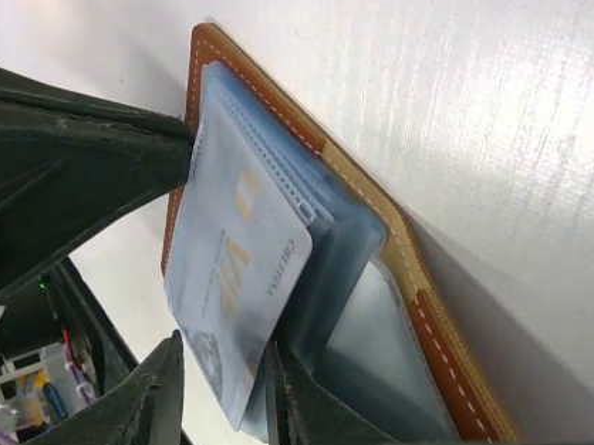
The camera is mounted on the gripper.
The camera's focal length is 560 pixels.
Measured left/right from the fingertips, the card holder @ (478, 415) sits 48mm to the right.
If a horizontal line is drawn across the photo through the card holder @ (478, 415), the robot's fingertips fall above it.
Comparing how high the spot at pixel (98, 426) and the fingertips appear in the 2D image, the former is lower.
